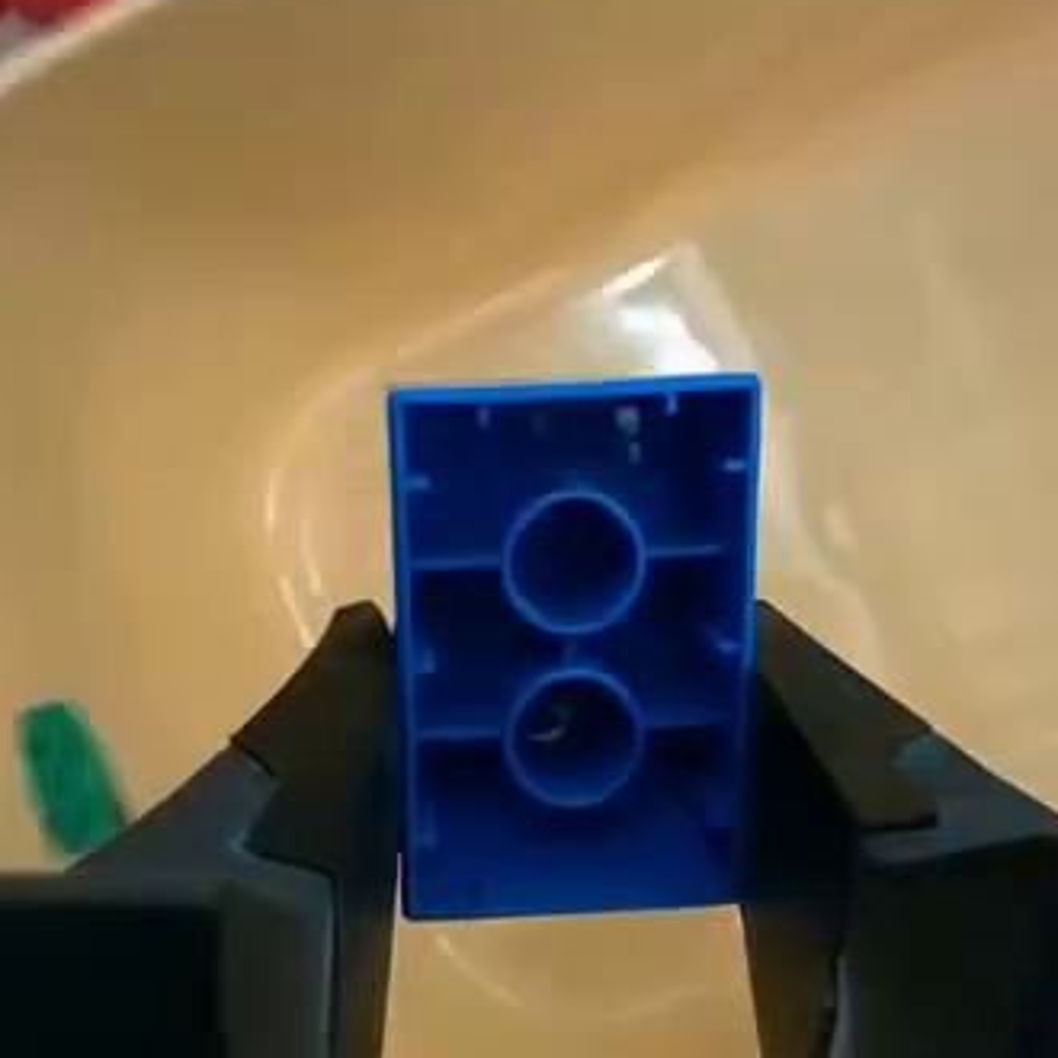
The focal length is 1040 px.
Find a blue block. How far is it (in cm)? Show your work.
Location: (575, 642)
Edge pixels: (573, 383), (592, 912)
Span in pixels = sqrt((592 - 573)^2 + (912 - 383)^2) = 529 px
Physical span: about 4.4 cm
Distance = focal length * physical span / span in pixels = 1040 * 4.4 / 529 = 8.7 cm
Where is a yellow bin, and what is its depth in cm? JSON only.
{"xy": [973, 386], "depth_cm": 20.8}
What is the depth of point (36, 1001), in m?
0.035
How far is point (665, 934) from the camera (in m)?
0.209
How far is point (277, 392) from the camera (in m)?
0.220
